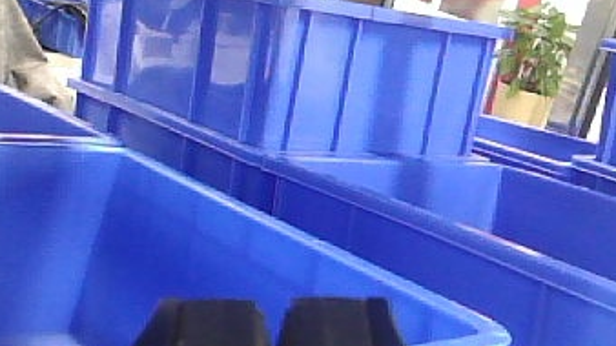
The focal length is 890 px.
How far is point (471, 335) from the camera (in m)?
0.418
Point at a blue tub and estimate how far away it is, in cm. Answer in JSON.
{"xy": [281, 71], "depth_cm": 86.8}
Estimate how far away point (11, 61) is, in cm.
211.7
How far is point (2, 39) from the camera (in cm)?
211.1
